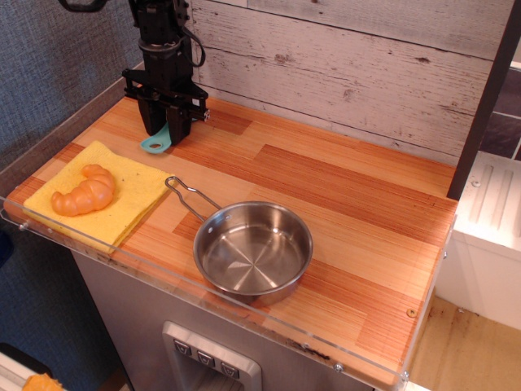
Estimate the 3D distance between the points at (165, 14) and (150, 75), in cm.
6.9
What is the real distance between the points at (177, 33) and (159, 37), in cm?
3.5
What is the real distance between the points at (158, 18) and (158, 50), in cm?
2.8
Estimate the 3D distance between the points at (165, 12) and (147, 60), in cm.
5.6
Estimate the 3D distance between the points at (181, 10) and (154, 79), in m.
0.073
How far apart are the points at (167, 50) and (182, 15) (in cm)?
3.8
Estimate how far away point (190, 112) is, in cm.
51.1
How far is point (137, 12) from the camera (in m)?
0.454
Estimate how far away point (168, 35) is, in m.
0.465
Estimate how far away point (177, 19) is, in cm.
46.0
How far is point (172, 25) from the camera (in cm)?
47.0
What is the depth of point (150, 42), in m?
0.471
